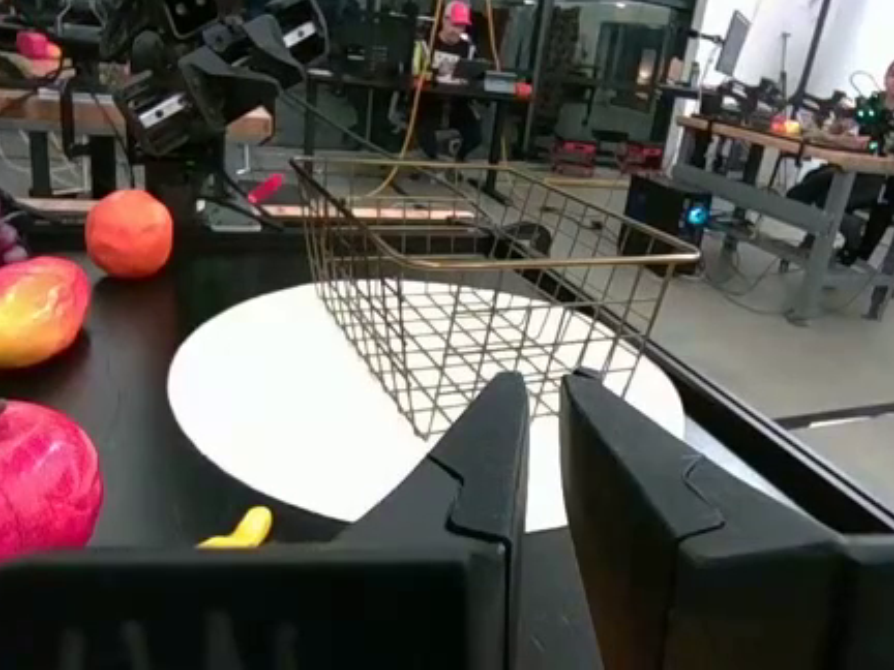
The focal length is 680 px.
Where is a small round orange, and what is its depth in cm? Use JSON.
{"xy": [131, 228], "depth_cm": 56.2}
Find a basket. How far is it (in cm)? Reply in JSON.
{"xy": [477, 288], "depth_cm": 69.2}
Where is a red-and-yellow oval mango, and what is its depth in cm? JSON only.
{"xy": [21, 321], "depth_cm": 41.3}
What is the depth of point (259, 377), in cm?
46.0
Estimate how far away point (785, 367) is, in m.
2.659
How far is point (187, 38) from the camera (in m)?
0.527
